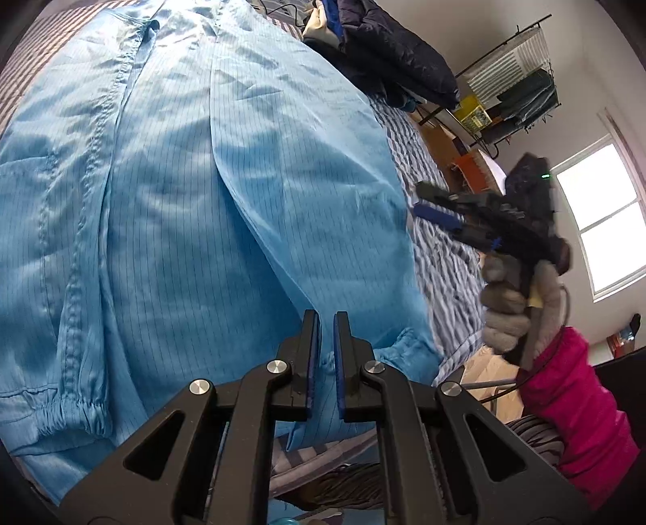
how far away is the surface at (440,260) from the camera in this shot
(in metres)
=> 0.332 m
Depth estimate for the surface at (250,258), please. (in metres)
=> 0.165 m
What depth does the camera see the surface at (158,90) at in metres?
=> 0.158 m
